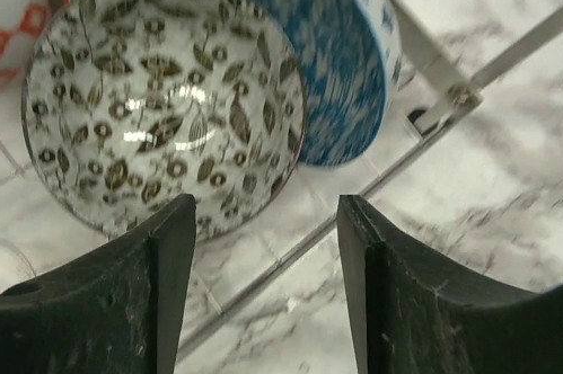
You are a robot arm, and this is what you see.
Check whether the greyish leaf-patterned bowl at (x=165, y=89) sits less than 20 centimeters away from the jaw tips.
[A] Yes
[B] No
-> A
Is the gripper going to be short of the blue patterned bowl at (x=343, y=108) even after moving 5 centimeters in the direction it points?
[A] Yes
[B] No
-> A
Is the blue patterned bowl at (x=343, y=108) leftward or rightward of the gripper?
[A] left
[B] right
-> B
